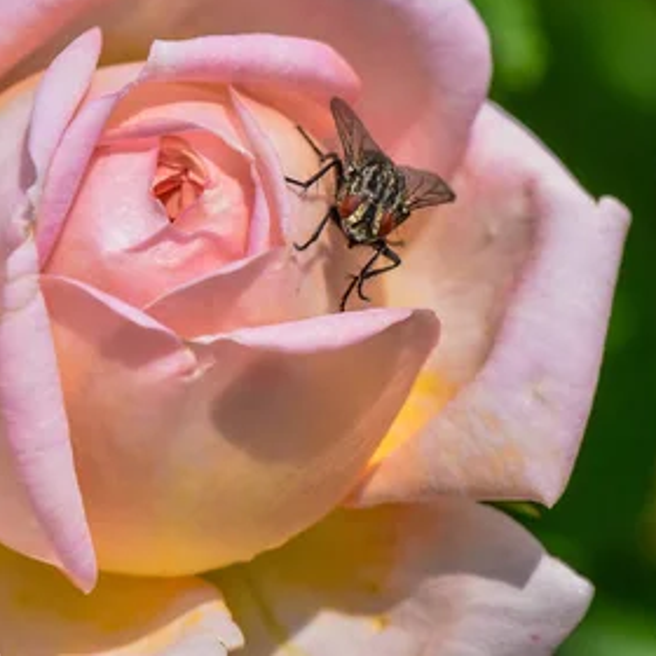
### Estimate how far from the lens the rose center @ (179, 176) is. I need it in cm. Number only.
19.6

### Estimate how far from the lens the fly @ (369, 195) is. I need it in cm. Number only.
19.8

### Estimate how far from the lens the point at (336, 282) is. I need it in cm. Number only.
19.8

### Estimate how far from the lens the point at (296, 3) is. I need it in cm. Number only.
20.4

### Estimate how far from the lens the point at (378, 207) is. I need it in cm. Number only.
19.8

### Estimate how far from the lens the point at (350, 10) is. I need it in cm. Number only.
20.3

